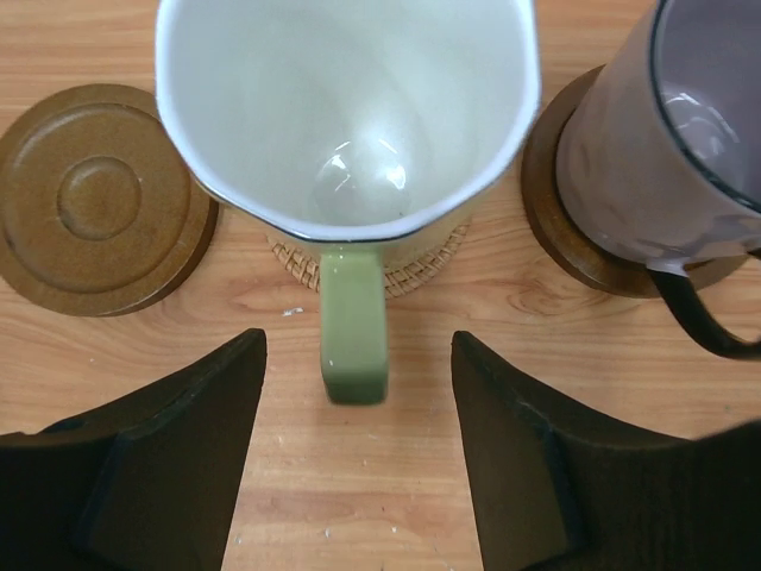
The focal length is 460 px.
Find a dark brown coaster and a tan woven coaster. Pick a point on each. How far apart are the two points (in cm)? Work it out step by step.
Dark brown coaster: pixel (107, 219), depth ≈ 21.4 cm
Tan woven coaster: pixel (406, 280), depth ≈ 20.7 cm
Difference across the image ≈ 14.2 cm
Depth difference = 21.4 − 20.7 = 0.7 cm
Total distance = √(difference across the image² + depth difference²) = √(14.2² + 0.7²) = 14.2 cm
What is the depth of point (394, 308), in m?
0.211
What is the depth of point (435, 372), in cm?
20.8
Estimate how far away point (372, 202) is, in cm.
19.2
